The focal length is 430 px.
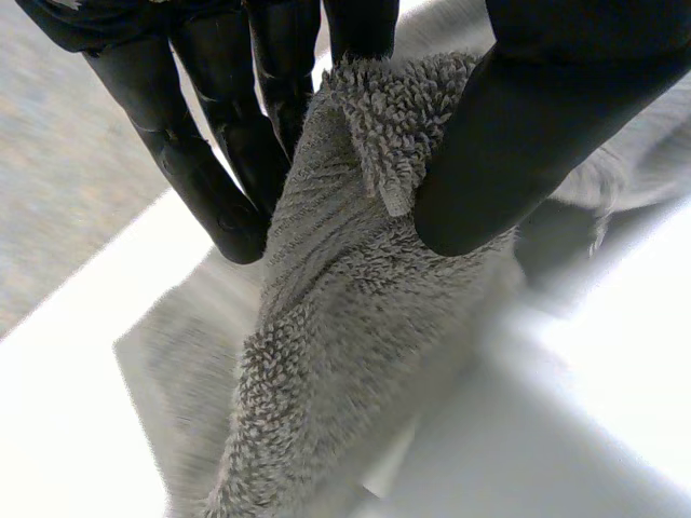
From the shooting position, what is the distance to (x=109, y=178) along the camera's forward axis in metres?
0.56

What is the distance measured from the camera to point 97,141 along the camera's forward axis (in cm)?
54.3

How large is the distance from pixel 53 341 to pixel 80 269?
0.546 feet

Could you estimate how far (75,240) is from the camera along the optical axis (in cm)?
56.5

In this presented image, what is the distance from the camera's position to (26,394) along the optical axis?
38.3 cm

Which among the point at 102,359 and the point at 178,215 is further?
the point at 178,215

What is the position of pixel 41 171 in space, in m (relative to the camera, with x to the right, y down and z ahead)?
(-0.377, -0.113, 0.519)

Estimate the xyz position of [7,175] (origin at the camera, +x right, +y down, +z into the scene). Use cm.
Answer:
(-40.5, -10.4, 50.1)

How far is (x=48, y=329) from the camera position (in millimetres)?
475

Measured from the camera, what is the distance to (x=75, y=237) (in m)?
0.56

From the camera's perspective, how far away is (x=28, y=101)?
48.9cm

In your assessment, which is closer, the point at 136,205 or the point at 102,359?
the point at 102,359

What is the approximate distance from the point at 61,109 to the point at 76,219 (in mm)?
138

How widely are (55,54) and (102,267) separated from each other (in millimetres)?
254

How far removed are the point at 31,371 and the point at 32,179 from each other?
247mm

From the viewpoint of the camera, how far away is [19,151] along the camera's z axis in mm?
501
